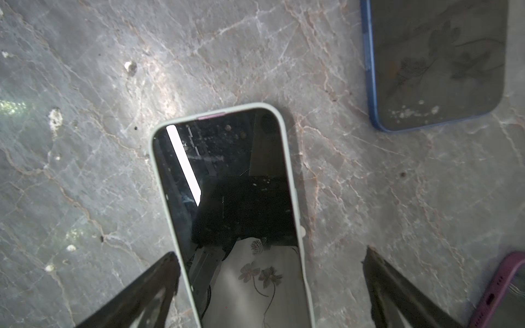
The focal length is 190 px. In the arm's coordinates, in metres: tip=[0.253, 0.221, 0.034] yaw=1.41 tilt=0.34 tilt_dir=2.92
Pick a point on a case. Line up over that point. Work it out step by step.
Case: pixel (244, 107)
Where the gripper would land: (266, 241)
Gap right in the picture ≈ -0.011 m
Gap up in the picture ≈ 0.074 m
Picture right, in the arm's axes = (cos(yaw), sin(yaw)) = (cos(1.41), sin(1.41)) = (0.160, 0.987)
Picture up, in the arm's axes = (-sin(yaw), cos(yaw)) = (-0.987, 0.160)
Move = gap right × picture right + gap up × picture up = -0.011 × (0.160, 0.987) + 0.074 × (-0.987, 0.160) = (-0.075, 0.001) m
New position = tip + move = (0.253, 0.221) + (-0.075, 0.001) = (0.178, 0.222) m
Length of the move = √((-0.075)² + 0.001²) = 0.075 m
Lined up already (within 0.02 m)? 0.075 ≥ 0.02, so no
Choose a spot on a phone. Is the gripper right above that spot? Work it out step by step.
Phone: pixel (227, 199)
Where the gripper would land: (266, 241)
Gap right in the picture ≈ -0.022 m
Gap up in the picture ≈ 0.026 m
Picture right, in the arm's axes = (cos(yaw), sin(yaw)) = (cos(1.41), sin(1.41)) = (0.160, 0.987)
Picture up, in the arm's axes = (-sin(yaw), cos(yaw)) = (-0.987, 0.160)
Move = gap right × picture right + gap up × picture up = -0.022 × (0.160, 0.987) + 0.026 × (-0.987, 0.160) = (-0.029, -0.018) m
New position = tip + move = (0.253, 0.221) + (-0.029, -0.018) = (0.224, 0.203) m
Length of the move = √((-0.029)² + (-0.018)²) = 0.034 m
Lined up (within 0.02 m)? 0.034 ≥ 0.02, so no
